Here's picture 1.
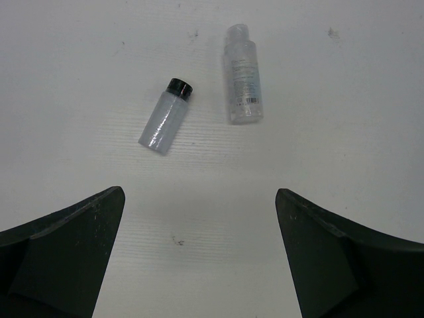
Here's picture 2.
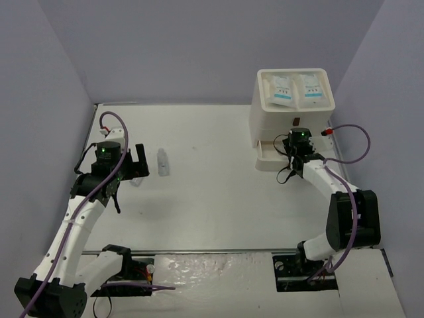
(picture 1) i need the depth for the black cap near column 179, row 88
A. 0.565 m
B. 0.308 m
B

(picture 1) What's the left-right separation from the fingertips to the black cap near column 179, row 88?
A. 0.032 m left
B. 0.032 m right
A

